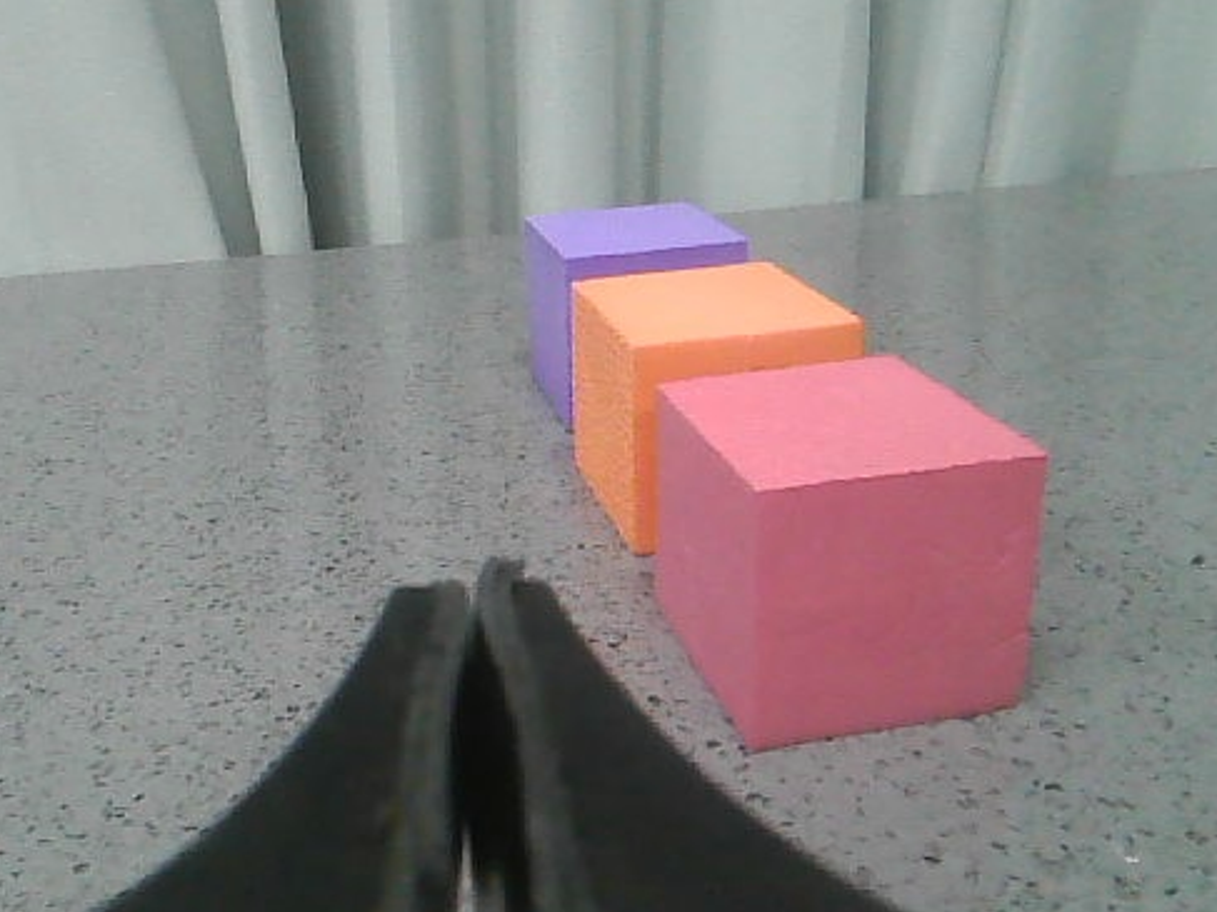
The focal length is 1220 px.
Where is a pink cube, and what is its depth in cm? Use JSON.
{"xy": [850, 515], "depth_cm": 23.4}
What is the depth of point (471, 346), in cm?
49.1
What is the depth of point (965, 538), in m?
0.24
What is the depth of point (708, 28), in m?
0.66
